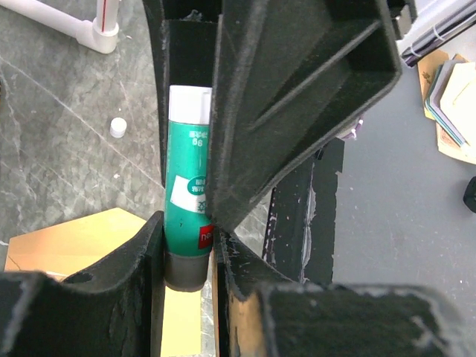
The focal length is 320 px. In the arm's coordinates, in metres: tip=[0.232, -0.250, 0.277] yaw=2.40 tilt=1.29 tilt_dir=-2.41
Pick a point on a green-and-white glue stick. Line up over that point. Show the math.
Green-and-white glue stick: pixel (187, 222)
Going straight down, the gripper lands at: (192, 218)
Offset right in the picture ≈ -0.011 m
Offset up in the picture ≈ -0.012 m
Picture right, in the arm's axes = (cos(yaw), sin(yaw)) = (cos(2.40), sin(2.40)) = (-0.737, 0.675)
Picture up, in the arm's axes = (-sin(yaw), cos(yaw)) = (-0.675, -0.737)
Move = offset right * picture right + offset up * picture up = -0.011 * (-0.737, 0.675) + (-0.012) * (-0.675, -0.737) = (0.016, 0.001) m
Target = tip + move = (0.232, -0.250) + (0.016, 0.001) = (0.248, -0.249) m
Length of the move = sqrt(0.016^2 + 0.001^2) = 0.016 m
Lined up to begin with (within 0.02 m)? 0.016 < 0.02, so yes
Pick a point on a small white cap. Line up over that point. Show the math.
Small white cap: pixel (119, 124)
Going straight down, the gripper lands at: (192, 218)
Offset right in the picture ≈ -0.032 m
Offset up in the picture ≈ 0.183 m
Picture right, in the arm's axes = (cos(yaw), sin(yaw)) = (cos(2.40), sin(2.40)) = (-0.737, 0.675)
Picture up, in the arm's axes = (-sin(yaw), cos(yaw)) = (-0.675, -0.737)
Move = offset right * picture right + offset up * picture up = -0.032 * (-0.737, 0.675) + 0.183 * (-0.675, -0.737) = (-0.100, -0.156) m
Target = tip + move = (0.232, -0.250) + (-0.100, -0.156) = (0.132, -0.406) m
Length of the move = sqrt((-0.100)^2 + (-0.156)^2) = 0.185 m
Lined up to begin with (within 0.02 m)? 0.185 >= 0.02, so no
